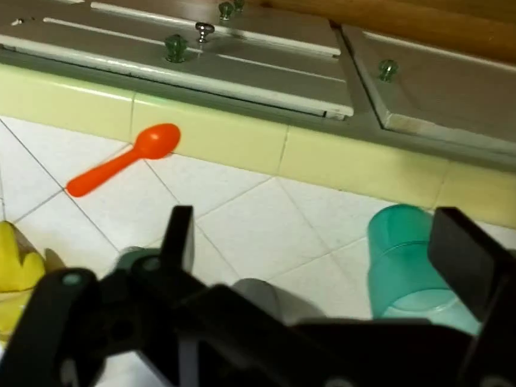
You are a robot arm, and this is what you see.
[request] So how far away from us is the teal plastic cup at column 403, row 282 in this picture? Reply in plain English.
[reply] Along the camera's viewing axis, the teal plastic cup at column 403, row 282 is 0.341 m out.
